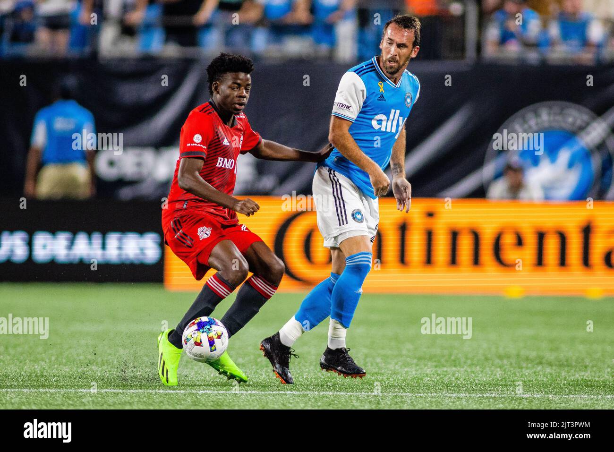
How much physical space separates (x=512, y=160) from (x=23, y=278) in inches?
264

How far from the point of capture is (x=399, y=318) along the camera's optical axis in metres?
9.36

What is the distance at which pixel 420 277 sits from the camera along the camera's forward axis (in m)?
11.4

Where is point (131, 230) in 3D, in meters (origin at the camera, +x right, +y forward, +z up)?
(-2.27, 11.46, -0.06)

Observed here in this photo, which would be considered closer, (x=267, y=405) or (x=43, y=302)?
(x=267, y=405)

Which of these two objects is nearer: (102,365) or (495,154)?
(102,365)

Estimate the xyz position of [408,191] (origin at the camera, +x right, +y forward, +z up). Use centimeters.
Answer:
(66, 573, 23)

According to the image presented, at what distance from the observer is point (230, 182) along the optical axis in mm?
5746

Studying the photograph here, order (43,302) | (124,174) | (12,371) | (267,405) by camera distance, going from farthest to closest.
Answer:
(124,174) → (43,302) → (12,371) → (267,405)

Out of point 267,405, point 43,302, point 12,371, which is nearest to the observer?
point 267,405

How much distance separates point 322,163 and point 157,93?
22.0 feet

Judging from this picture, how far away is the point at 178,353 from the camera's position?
5441 mm

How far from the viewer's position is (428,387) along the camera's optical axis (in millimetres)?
5391

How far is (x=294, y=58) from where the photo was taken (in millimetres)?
12281

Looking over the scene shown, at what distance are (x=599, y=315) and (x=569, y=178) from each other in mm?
3007

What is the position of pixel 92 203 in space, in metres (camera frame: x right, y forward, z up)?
(-2.78, 11.50, 0.29)

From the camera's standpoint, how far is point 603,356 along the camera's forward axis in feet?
22.8

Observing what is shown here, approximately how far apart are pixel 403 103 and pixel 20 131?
25.4 ft

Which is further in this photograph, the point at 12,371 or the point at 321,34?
the point at 321,34

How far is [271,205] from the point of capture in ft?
37.7

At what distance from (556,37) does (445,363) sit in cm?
786

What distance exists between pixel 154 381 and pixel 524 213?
7.13 metres
